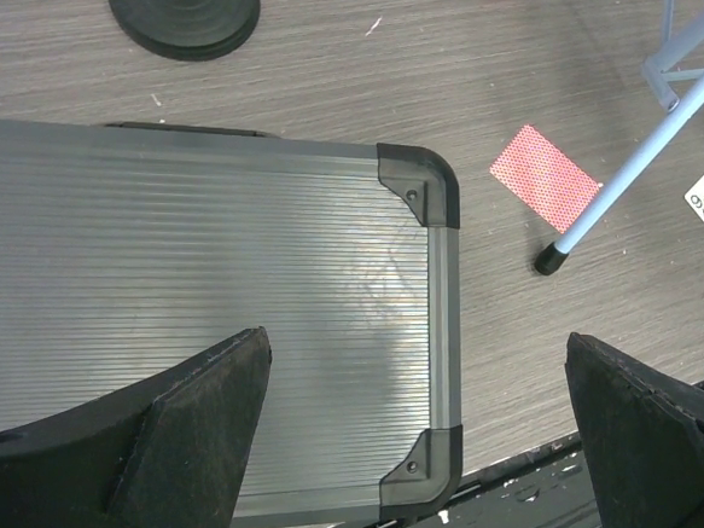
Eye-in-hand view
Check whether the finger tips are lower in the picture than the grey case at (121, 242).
Yes.
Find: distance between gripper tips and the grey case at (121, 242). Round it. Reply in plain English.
Distance from the claw tips to the grey case at (121, 242) is estimated at 7 inches.
